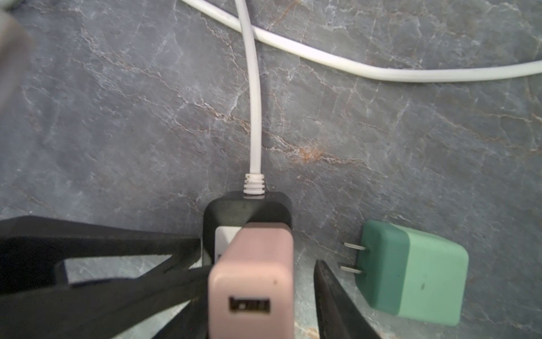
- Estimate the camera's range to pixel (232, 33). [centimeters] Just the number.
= 14
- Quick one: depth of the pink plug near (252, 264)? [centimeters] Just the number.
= 6
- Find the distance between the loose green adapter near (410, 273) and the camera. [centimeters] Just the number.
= 10
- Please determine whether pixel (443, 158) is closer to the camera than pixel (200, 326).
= no
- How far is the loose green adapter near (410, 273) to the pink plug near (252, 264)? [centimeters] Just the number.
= 9
